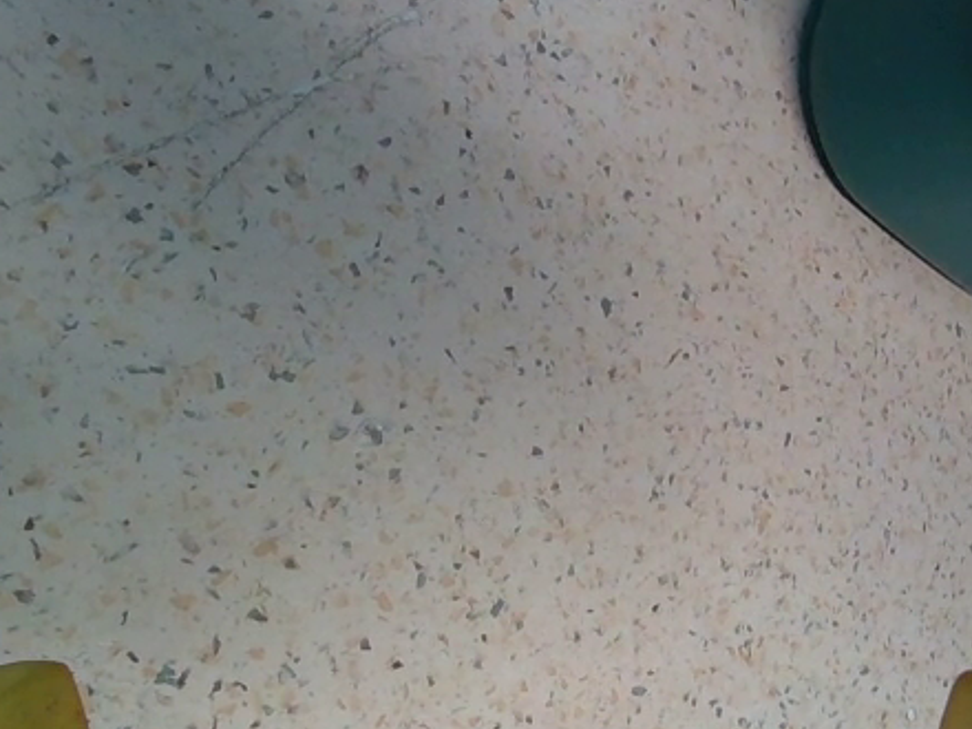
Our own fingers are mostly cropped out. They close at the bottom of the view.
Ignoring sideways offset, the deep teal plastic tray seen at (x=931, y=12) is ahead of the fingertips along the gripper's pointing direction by 16 centimetres.
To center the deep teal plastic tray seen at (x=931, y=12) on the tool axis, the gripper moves 10 centimetres to the right and 6 centimetres up.
